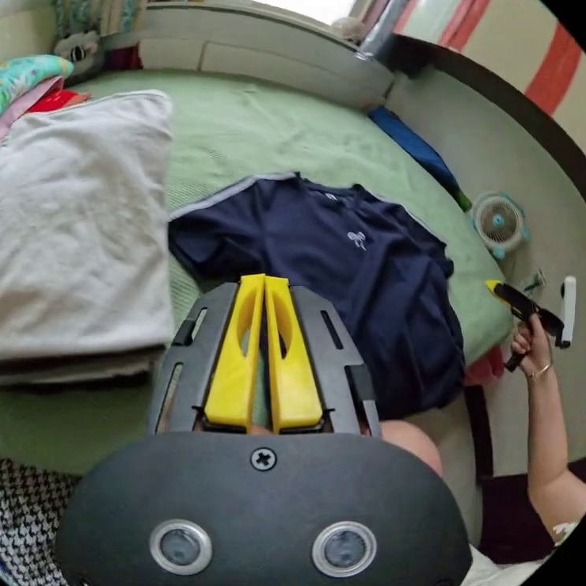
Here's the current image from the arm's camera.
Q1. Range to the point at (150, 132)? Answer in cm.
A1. 18.4 cm, roughly.

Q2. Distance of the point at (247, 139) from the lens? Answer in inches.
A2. The depth is 19.2 in.

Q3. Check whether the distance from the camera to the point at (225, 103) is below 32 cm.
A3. No.

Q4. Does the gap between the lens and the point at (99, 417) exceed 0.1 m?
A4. Yes.

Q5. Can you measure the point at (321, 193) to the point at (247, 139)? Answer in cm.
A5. Approximately 25.4 cm.

